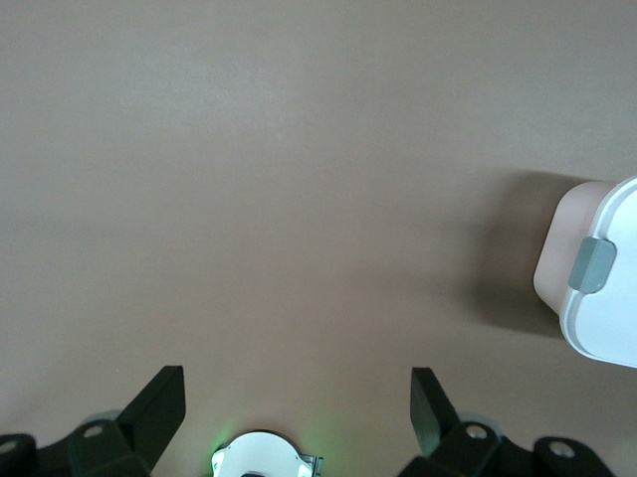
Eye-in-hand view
Relative to where the gripper currently aims, the box seen at <598, 279> lies 31.0 cm to the right and 0.0 cm up.
